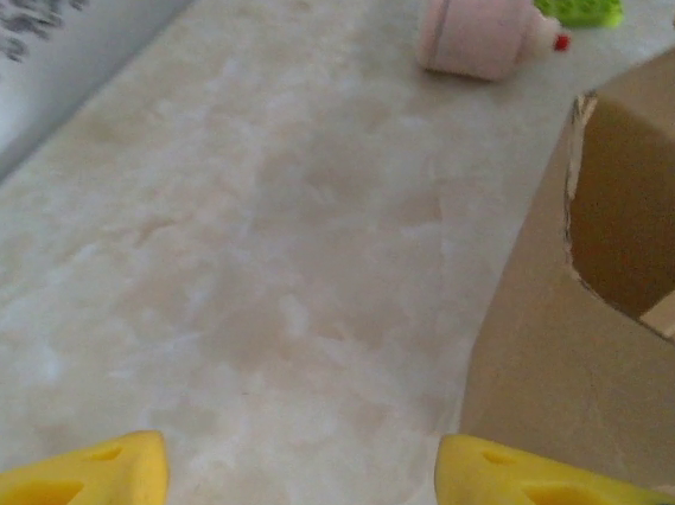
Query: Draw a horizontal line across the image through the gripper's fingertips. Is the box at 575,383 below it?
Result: no
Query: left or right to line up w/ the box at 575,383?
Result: right
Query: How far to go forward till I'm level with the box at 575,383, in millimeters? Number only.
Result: 26
